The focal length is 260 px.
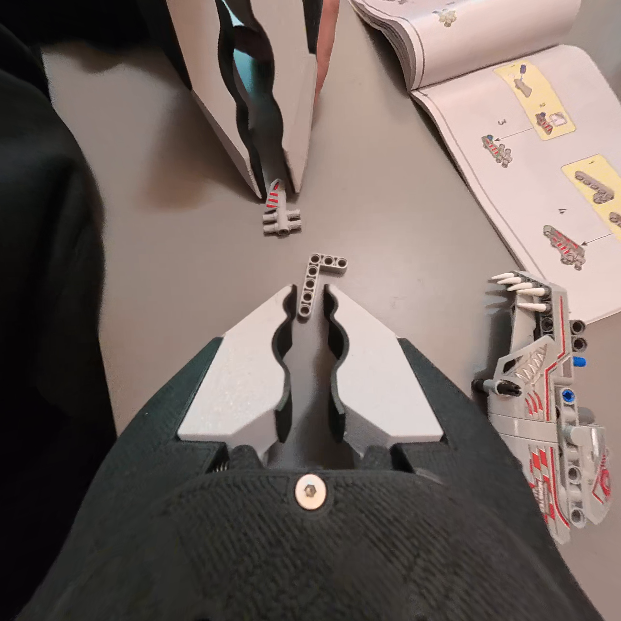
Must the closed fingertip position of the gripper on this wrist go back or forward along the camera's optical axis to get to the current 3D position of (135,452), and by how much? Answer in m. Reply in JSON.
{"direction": "back", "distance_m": 0.093}

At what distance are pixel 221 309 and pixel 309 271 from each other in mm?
57

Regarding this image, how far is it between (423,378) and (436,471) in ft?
0.09

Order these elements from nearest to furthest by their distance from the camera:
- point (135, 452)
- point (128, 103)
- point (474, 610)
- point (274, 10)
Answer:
point (474, 610)
point (135, 452)
point (274, 10)
point (128, 103)

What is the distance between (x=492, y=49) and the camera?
7.39 inches

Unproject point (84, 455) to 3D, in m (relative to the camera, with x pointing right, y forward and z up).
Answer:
(-0.136, 0.157, -0.087)

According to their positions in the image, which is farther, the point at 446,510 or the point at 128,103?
the point at 128,103

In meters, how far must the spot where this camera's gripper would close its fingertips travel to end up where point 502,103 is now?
0.19

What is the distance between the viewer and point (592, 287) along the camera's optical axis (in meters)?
0.15

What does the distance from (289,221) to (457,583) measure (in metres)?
0.17

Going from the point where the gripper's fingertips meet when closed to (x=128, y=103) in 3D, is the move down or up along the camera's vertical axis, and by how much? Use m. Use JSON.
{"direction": "up", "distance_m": 0.146}

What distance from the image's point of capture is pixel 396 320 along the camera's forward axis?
0.491 feet

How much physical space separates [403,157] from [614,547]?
23.4 centimetres

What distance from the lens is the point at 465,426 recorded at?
65mm

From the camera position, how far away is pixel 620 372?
138mm

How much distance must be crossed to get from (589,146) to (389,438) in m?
0.25

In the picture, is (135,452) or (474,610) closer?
(474,610)

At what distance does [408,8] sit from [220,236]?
0.23 meters

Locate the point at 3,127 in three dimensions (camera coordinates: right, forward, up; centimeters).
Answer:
(-16.9, 14.3, 10.0)

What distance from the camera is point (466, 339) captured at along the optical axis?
0.477 feet

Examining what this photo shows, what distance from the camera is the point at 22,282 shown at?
0.13 m

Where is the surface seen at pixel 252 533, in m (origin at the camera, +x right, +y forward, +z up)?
(-0.010, 0.044, -0.038)

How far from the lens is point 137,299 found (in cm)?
15.8

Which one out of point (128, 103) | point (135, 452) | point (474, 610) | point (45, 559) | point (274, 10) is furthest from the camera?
point (128, 103)

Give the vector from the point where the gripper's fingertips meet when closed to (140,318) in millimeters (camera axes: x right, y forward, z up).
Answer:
(-101, 2, -19)

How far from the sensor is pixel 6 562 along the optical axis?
5.86 inches

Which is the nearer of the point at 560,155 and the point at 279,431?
the point at 279,431
